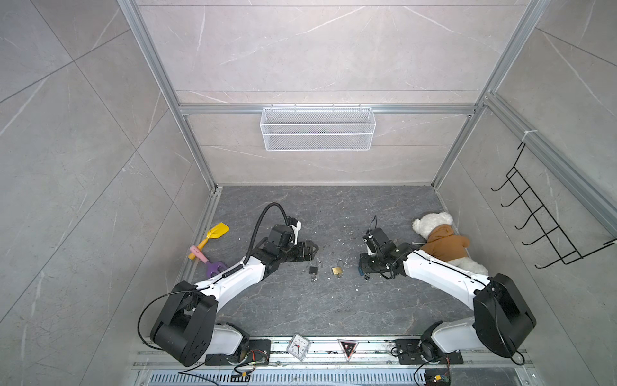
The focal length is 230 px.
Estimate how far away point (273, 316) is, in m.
0.822
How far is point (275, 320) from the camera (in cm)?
81.6
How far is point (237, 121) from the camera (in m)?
0.991
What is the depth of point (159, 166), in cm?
84.4
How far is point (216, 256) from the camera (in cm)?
97.4
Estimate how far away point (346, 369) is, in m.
0.724
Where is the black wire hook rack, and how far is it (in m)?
(541, 236), 0.665 m
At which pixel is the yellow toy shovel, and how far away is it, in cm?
(221, 228), 105.5 cm
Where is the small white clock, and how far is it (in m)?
(299, 346), 0.745 m
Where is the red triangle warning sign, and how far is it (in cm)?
(349, 346), 75.8 cm
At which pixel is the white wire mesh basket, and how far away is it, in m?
(280, 133), 0.956 m
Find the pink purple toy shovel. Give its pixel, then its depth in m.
(210, 266), 0.940 m
